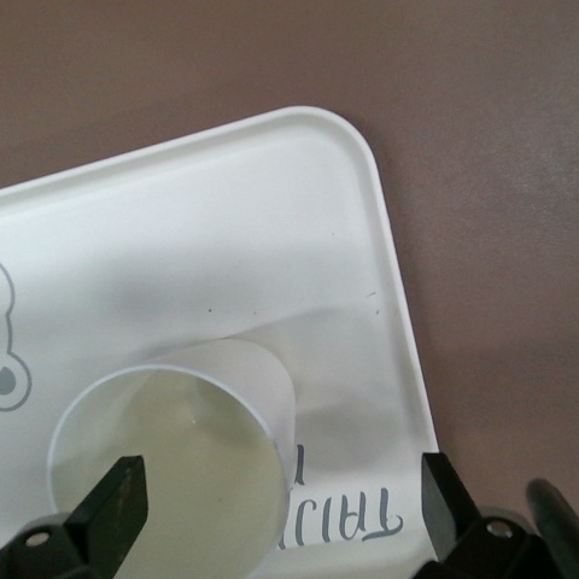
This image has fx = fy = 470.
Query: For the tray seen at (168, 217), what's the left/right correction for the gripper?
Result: Probably 5.6 centimeters left.
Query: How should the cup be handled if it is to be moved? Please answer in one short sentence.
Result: It should be gripped gently by its sides and kept upright, in case it contains liquid.
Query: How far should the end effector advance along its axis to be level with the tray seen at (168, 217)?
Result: I'd say 6.3 centimeters.
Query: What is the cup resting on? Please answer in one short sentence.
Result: The cup is resting on a tray.
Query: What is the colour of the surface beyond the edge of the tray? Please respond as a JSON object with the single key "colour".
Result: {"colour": "brown"}
